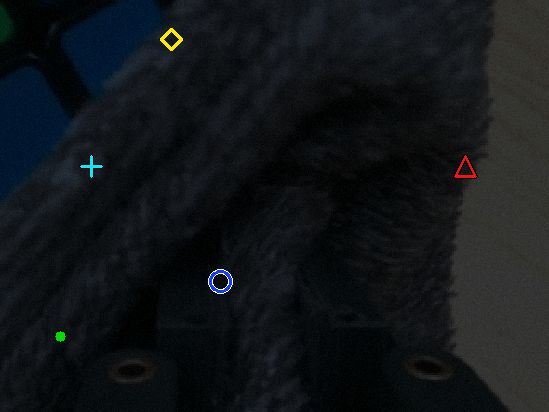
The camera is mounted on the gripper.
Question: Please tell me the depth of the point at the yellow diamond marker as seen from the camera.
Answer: ~77 millimetres

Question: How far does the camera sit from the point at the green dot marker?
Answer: ~74 millimetres

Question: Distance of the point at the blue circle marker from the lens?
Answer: ~85 millimetres

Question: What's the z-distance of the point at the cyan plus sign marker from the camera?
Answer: ~74 millimetres

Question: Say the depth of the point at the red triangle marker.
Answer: ~94 millimetres

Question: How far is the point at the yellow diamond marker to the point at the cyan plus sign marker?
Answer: ~20 millimetres

